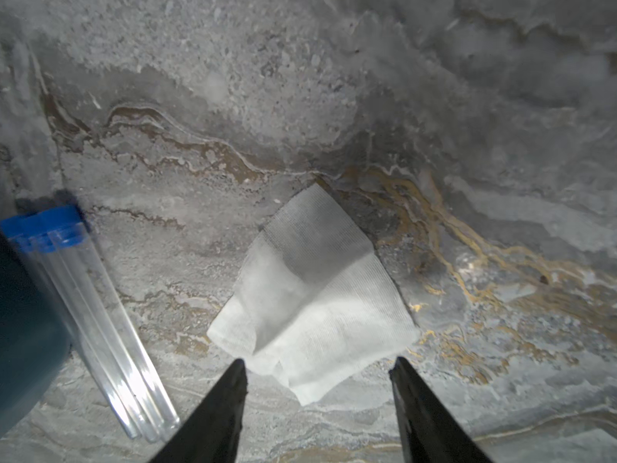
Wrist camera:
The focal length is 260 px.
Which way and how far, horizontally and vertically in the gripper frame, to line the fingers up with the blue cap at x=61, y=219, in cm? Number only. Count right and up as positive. [-14.3, 2.8]
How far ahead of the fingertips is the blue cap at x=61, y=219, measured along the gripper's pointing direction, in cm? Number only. 6.4
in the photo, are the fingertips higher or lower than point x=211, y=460 higher
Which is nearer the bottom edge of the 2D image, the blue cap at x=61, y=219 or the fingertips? the fingertips
